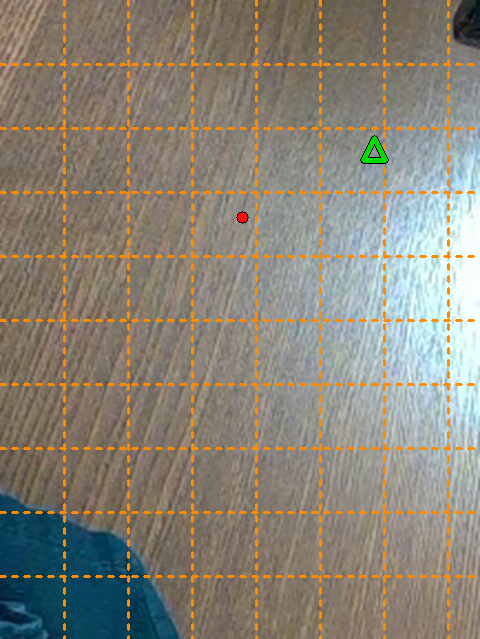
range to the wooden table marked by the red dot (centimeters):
29.1
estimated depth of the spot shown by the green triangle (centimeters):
32.1
